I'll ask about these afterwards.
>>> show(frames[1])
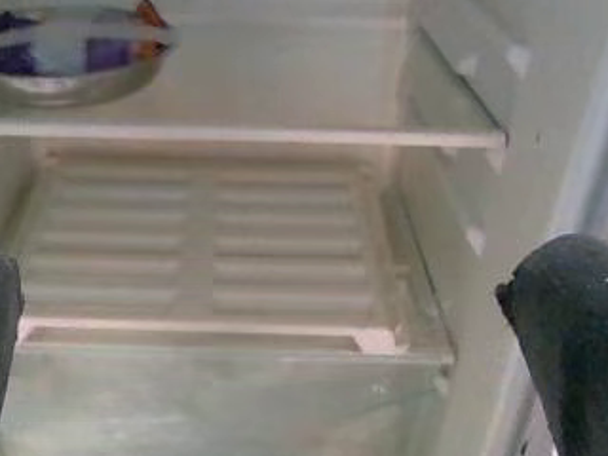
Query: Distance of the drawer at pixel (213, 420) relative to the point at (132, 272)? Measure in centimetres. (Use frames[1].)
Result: 14.2 cm.
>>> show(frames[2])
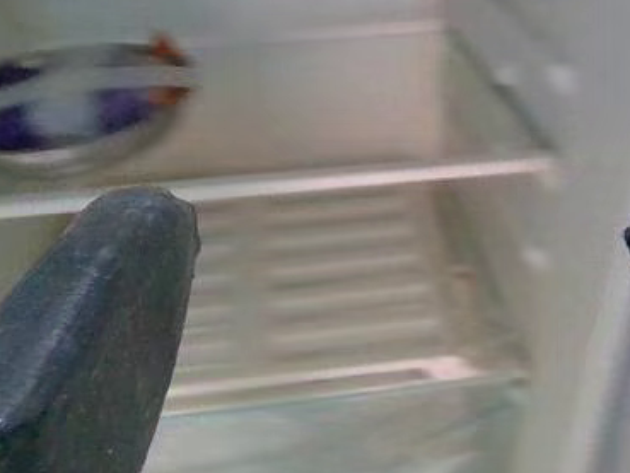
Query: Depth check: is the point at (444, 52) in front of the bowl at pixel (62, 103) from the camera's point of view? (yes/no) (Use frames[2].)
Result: No.
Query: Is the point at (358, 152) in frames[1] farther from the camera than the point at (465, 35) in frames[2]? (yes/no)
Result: Yes.
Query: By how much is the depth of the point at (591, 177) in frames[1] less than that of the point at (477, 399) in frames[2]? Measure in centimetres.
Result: 10.8 cm.
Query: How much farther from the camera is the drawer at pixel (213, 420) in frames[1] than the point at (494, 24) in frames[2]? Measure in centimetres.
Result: 15.4 cm.
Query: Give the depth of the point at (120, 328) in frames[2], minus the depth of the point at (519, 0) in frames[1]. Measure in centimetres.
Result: -42.2 cm.
